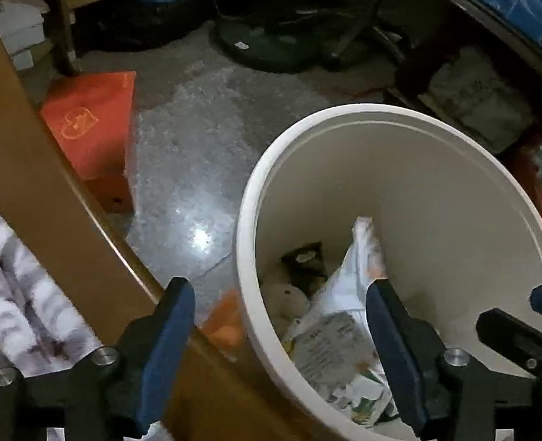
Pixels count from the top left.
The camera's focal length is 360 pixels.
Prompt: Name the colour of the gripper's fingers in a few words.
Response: Black

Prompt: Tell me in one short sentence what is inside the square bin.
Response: The bin is round, not square, and it holds crumpled wrappers and other rubbish.

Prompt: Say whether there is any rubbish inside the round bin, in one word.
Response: Yes

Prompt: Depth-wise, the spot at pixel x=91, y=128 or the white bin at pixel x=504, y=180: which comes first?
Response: the white bin

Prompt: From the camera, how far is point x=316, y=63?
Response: approximately 1064mm

